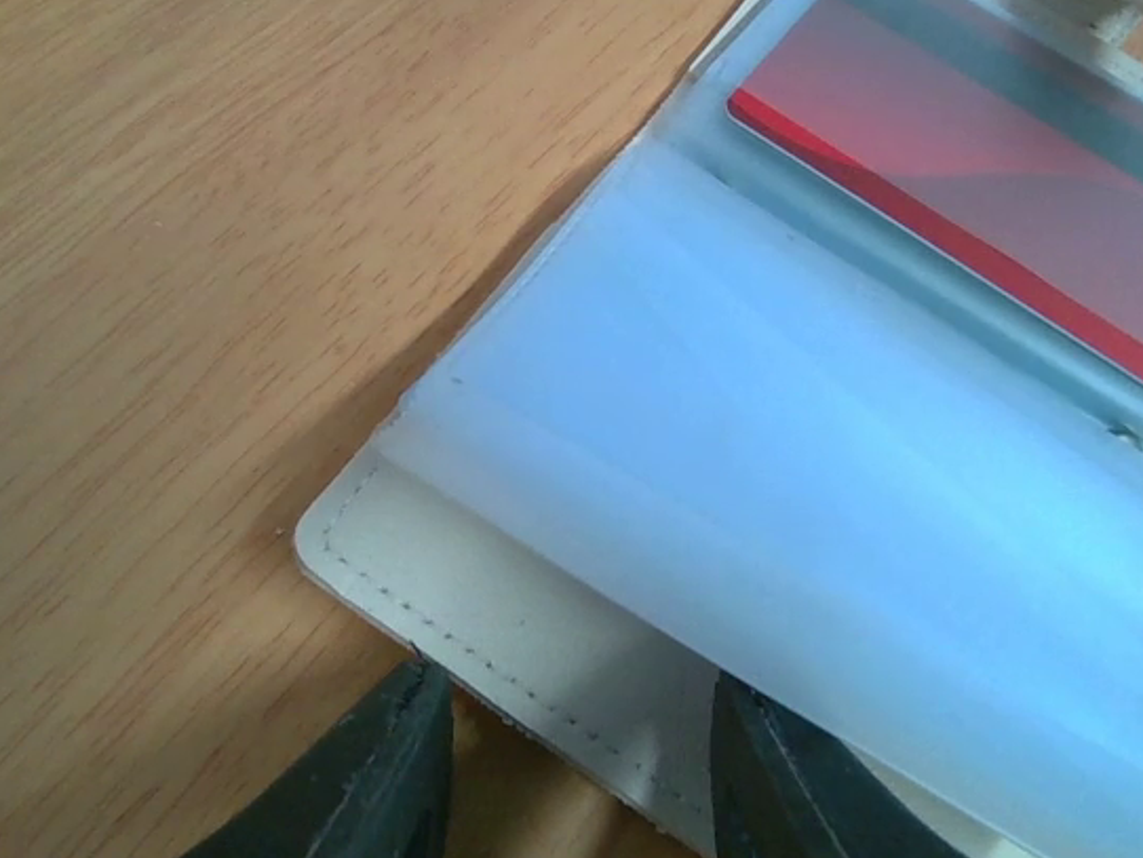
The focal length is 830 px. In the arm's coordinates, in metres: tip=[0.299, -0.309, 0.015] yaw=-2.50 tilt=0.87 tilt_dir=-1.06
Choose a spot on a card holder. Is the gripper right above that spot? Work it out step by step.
Card holder: at (844, 473)
Going straight down, the gripper lands at: (579, 713)
Error right in the image: about 0.033 m
Error up in the image: about 0.029 m
Image right, in the arm's axes = (cos(yaw), sin(yaw)) = (cos(-2.50), sin(-2.50)) = (-0.801, -0.598)
Image up, in the arm's axes = (-sin(yaw), cos(yaw)) = (0.598, -0.801)
Move = error right * image right + error up * image up = 0.033 * (-0.801, -0.598) + 0.029 * (0.598, -0.801) = (-0.009, -0.043) m
New position = tip + move = (0.299, -0.309) + (-0.009, -0.043) = (0.290, -0.352) m
Length of the move = sqrt((-0.009)^2 + (-0.043)^2) = 0.044 m
Lined up (within 0.02 m)? 0.044 >= 0.02, so no
